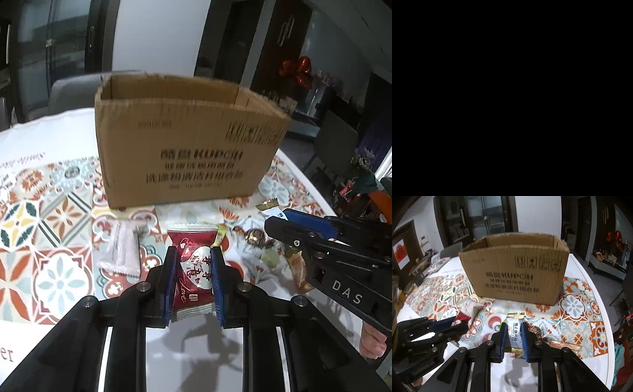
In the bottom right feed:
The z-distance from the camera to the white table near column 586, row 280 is 11.3 inches.
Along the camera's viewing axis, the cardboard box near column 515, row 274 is 7.0 inches out.
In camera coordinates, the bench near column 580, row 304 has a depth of 8.7 inches.
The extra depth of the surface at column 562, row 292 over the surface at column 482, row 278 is 1.9 inches.
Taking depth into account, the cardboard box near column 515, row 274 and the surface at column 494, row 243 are 6.9 inches apart.
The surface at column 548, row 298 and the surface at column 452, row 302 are 12.1 inches apart.
